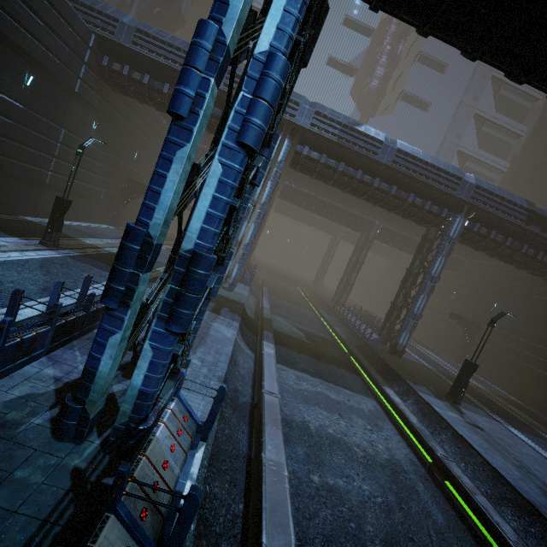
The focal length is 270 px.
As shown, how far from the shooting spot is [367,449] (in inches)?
374

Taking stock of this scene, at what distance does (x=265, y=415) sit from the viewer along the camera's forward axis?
782 centimetres

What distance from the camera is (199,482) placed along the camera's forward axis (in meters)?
4.97

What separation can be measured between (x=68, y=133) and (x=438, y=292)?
43093 millimetres

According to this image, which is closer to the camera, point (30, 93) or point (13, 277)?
point (13, 277)

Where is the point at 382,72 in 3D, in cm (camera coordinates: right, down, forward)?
(2704, -4995, 6788)

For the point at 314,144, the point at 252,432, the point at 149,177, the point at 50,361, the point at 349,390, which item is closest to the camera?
the point at 50,361

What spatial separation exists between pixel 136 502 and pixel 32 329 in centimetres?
452

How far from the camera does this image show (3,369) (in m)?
5.05

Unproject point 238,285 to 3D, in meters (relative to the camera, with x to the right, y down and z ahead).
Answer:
(-3.00, 0.98, 23.16)

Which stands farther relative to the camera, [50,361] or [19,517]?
[50,361]

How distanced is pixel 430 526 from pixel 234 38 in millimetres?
11687

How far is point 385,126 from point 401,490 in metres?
47.3

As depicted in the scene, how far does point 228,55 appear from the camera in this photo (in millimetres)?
3986

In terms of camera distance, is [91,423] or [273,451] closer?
[91,423]

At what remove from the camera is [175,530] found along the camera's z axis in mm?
3133

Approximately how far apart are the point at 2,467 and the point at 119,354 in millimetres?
1936

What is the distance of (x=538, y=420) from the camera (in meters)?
19.3

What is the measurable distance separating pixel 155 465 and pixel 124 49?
2277cm

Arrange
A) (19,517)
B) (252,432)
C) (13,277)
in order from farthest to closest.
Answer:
(13,277), (252,432), (19,517)

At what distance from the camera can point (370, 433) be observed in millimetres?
10633

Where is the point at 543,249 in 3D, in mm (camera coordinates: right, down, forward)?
(19565, -1767, 19844)

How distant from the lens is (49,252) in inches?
495
